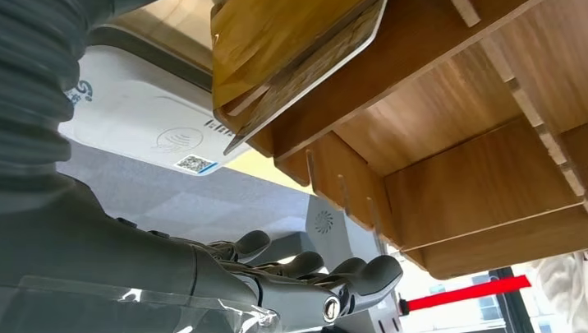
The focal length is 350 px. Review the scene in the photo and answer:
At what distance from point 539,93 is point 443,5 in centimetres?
9.0

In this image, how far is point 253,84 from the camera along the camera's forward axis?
0.492 ft

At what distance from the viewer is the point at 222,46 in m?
0.173

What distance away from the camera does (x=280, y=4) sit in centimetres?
14.6

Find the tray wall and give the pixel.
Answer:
(493, 174)

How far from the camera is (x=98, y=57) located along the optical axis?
197 millimetres

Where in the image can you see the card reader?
(146,116)

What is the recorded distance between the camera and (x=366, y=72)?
14.3cm

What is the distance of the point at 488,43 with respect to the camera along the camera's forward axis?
0.114m

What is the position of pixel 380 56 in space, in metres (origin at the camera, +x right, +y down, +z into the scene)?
(0.034, -0.043, 0.140)

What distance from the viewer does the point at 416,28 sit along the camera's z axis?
13.0 cm

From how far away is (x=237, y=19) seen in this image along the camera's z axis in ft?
0.554

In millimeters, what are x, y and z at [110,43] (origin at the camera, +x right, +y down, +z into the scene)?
(-100, -67, 198)
